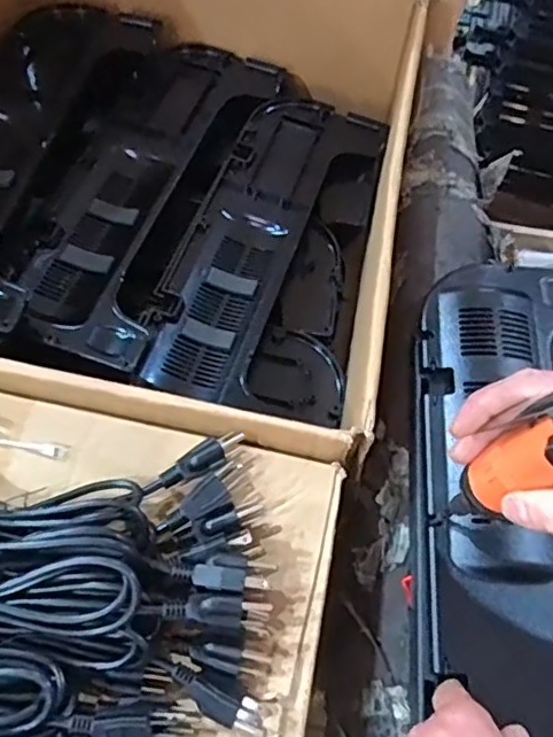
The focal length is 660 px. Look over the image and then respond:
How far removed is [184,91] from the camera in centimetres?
81.7

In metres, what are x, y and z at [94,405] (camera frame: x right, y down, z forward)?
(-0.145, 0.030, 0.523)

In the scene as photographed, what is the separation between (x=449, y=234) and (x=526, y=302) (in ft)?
0.427

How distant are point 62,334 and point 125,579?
0.987 feet

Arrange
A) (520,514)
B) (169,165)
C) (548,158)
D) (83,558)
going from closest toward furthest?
(520,514), (83,558), (169,165), (548,158)

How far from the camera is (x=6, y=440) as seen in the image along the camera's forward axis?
51.3 cm

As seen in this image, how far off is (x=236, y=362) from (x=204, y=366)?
33mm

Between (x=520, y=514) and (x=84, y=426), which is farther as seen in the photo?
(x=84, y=426)

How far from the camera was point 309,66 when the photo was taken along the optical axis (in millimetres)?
855

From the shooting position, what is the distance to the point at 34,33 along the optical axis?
2.551 feet

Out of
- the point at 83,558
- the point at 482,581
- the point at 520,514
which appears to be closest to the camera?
the point at 520,514

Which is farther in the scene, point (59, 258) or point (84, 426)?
point (59, 258)

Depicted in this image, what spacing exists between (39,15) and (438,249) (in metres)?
0.555

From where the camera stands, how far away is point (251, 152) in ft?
2.636

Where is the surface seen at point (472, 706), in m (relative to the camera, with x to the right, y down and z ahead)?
(0.117, 0.203, 0.401)

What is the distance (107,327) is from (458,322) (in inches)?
13.22

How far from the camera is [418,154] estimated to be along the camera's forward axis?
28.80 inches

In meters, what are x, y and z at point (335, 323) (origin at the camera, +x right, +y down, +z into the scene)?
(0.068, -0.052, 0.762)

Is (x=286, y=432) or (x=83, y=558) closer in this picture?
(x=83, y=558)

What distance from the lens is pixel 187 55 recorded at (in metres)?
0.843

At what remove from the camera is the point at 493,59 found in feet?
4.623

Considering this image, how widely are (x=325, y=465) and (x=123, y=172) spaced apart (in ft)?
1.449

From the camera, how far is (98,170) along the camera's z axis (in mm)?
754
